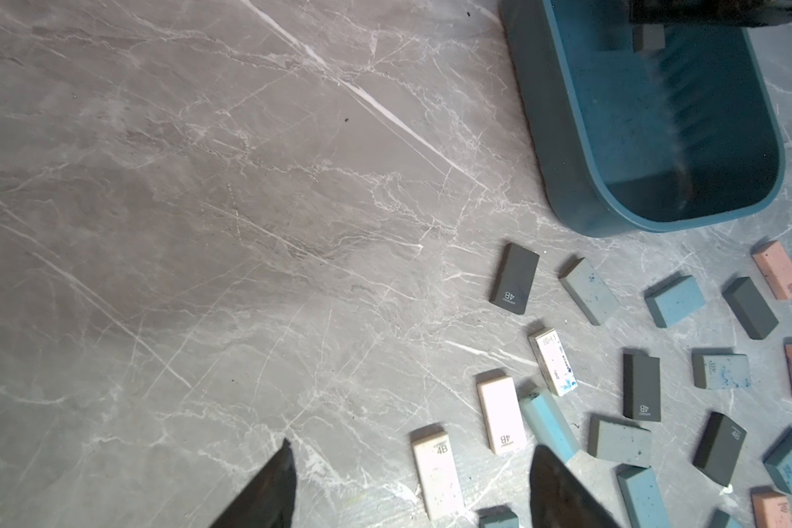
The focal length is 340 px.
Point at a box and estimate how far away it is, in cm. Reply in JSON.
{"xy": [563, 129], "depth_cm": 22.3}
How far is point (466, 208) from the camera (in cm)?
26.2
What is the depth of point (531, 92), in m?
0.253
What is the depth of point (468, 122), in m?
0.273
